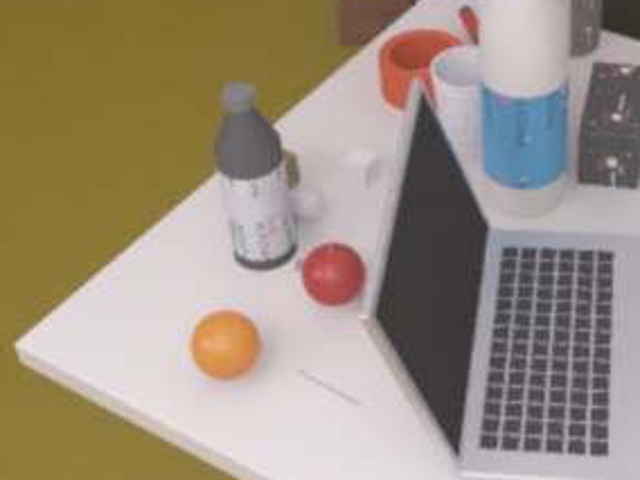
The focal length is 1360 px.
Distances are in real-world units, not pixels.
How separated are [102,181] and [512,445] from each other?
1.844 m

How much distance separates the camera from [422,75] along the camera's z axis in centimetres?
153.6

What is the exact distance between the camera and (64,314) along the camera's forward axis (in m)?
1.369

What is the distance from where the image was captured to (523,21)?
4.108 ft

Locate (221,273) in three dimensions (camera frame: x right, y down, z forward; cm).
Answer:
(-10.0, 3.5, 139.0)

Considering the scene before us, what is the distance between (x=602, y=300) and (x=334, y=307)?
262mm

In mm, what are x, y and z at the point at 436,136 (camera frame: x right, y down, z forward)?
(110, -98, 1280)

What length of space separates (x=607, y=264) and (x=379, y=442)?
0.304 m

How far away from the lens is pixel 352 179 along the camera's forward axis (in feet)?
4.832

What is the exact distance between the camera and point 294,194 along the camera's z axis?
141.8 centimetres

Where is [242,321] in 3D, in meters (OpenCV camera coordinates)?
(-0.071, 0.075, 1.253)

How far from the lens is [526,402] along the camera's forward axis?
1.202m

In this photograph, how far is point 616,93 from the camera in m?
1.438

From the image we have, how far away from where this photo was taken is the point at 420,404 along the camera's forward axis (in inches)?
43.28

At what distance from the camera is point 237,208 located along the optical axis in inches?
52.63
